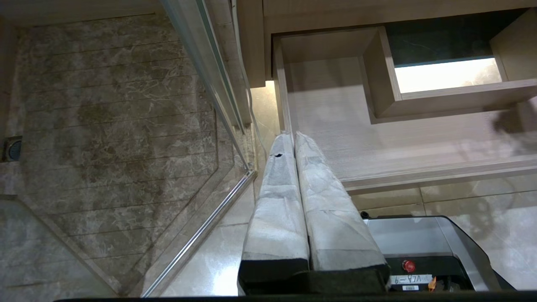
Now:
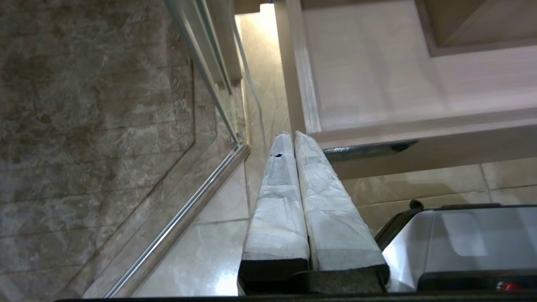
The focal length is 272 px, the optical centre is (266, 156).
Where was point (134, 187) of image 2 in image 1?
[176, 200]
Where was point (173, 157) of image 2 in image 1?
[203, 179]
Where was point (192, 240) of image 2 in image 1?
[217, 237]
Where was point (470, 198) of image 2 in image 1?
[410, 208]
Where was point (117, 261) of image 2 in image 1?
[167, 251]
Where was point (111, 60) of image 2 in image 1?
[156, 106]
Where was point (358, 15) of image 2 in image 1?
[328, 95]
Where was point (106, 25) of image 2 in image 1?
[151, 79]
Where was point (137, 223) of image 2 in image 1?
[179, 225]
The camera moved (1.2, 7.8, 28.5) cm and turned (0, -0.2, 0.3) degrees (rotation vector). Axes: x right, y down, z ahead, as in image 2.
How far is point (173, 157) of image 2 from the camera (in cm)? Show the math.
Same point in image 1: (203, 179)
Lens distortion: small
Without the rotation = (203, 179) rotated by (0, 0.2, -0.3) degrees = (204, 179)
Shift in x = 204 - 173 = 31 px
Pixels from centre = 204 - 266 = -62 px
Depth = (focal length * move right - pixels from centre * move ahead) / shift = (272 * 1.2 - (-62) * 28.5) / 31 = (326.4 - (-1767)) / 31 = 2093.4 / 31 = 67.5 cm
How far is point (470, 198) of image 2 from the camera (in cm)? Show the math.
Same point in image 1: (410, 208)
Lens distortion: small
Without the rotation = (410, 208) rotated by (0, 0.2, -0.3) degrees = (411, 207)
Shift in x = 411 - 470 = -59 px
Pixels from centre = 411 - 266 = 145 px
Depth = (focal length * move right - pixels from centre * move ahead) / shift = (272 * 1.2 - 145 * 28.5) / (-59) = (326.4 - 4132.5) / (-59) = -3806.1 / (-59) = 64.5 cm
